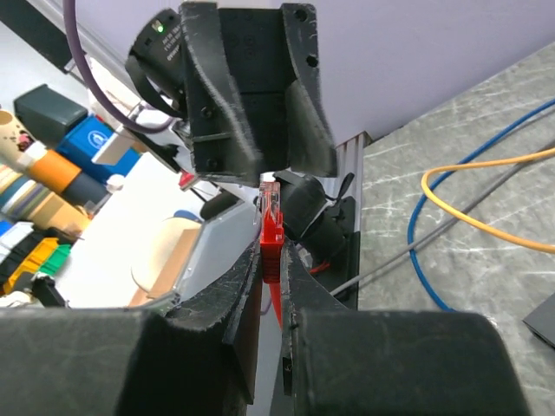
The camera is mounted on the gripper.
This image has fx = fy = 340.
- camera range to the surface at (377, 105): 67.2 cm.
- the surface at (114, 47) vs the surface at (81, 139) closest: The surface at (114, 47).
- straight-line distance the surface at (278, 113) to the surface at (377, 105): 51.2 cm.
- the surface at (155, 305) to the surface at (250, 35) straight line: 71.9 cm.
- the surface at (278, 113) depth from viewpoint: 21.7 cm.
- depth order the surface at (250, 35) vs the surface at (412, 141) - farther: The surface at (412, 141).
- range to the surface at (155, 305): 78.3 cm.
